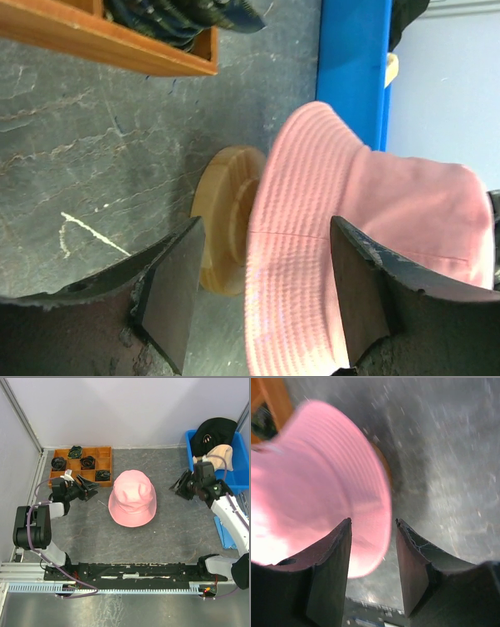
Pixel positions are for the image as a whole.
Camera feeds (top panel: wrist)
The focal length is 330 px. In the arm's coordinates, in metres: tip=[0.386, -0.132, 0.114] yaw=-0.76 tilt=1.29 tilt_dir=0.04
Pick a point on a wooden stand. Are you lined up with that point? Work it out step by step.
Wooden stand: pixel (220, 224)
Spot straight below the gripper: (99, 207)
Error right in the image ≈ 0.103 m
Error up in the image ≈ -0.033 m
Image right, in the arm's axes = (cos(yaw), sin(yaw)) = (cos(-0.76), sin(-0.76)) = (0.725, -0.689)
Image up, in the arm's axes = (-sin(yaw), cos(yaw)) = (0.689, 0.725)
Move = error right * image right + error up * image up = 0.103 * (0.725, -0.689) + (-0.033) * (0.689, 0.725) = (0.052, -0.095) m
New position = tip + move = (0.386, -0.132) + (0.052, -0.095) = (0.438, -0.227) m
Length of the move = sqrt(0.052^2 + (-0.095)^2) = 0.108 m
Lined up (within 0.02 m)? 0.108 >= 0.02, so no
